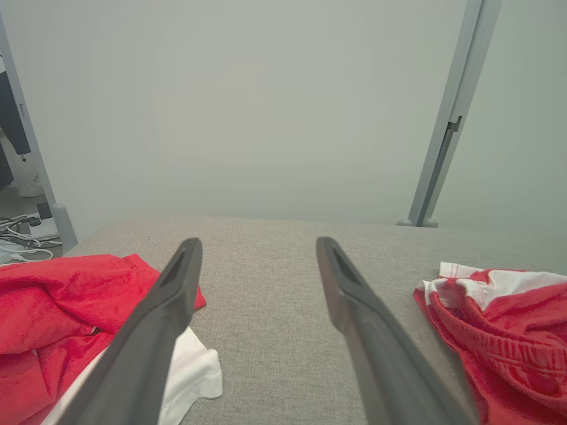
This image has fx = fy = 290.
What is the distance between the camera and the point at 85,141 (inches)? 27.3 in
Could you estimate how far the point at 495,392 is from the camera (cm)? 19.8 cm
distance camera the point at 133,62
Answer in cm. 61.8 cm
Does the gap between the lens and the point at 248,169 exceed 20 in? yes
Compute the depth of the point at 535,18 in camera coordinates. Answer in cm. 59.0 cm
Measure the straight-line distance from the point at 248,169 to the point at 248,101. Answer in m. 0.158 m
